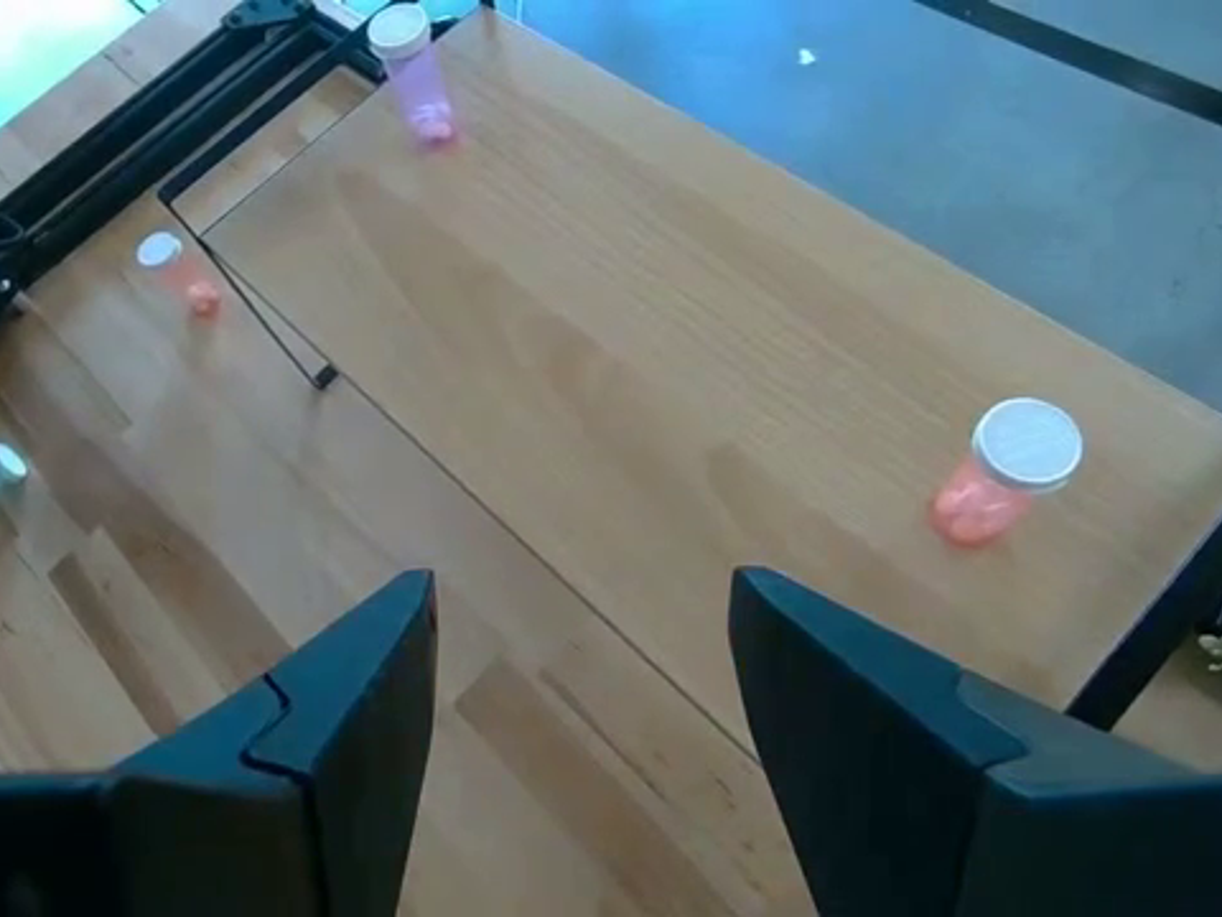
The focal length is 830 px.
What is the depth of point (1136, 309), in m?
1.319
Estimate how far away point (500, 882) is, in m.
0.399
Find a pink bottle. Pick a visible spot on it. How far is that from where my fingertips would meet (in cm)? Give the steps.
Where the fingertips would meet: pixel (598, 600), depth ~ 10.9 cm
Pink bottle: pixel (1024, 457), depth ~ 22.9 cm
Ahead = object depth - fingertip depth = 22.9 - 10.9 = 12.0 cm
Right of the fingertips ~ 13.1 cm
Down from the fingertips ~ -1.9 cm
Distance = sqrt(ahead**2 + right**2 + down**2) = sqrt(12.0**2 + 13.1**2 + (-1.9)**2) = 17.9 cm
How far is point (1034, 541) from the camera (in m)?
0.281
